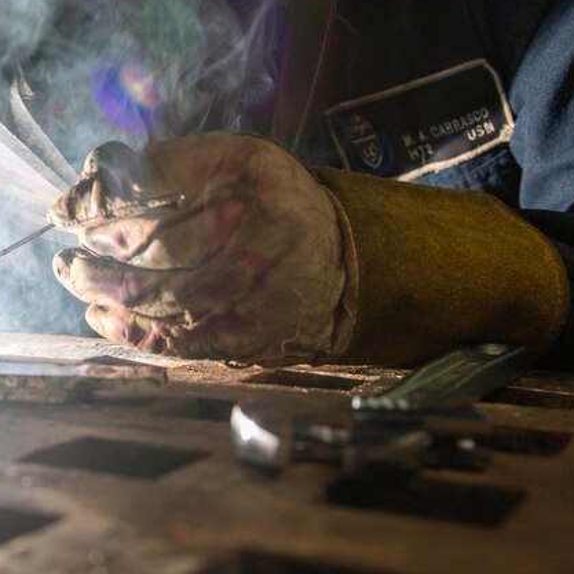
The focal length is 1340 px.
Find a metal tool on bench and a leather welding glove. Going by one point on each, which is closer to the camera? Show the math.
Metal tool on bench: pixel (387, 421), depth ≈ 47.9 cm
Leather welding glove: pixel (299, 259), depth ≈ 61.7 cm
Comparison: 47.9 < 61.7
Closer to the camera: metal tool on bench
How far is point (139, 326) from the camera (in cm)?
65.1
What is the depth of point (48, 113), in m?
0.76
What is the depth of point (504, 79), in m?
0.89
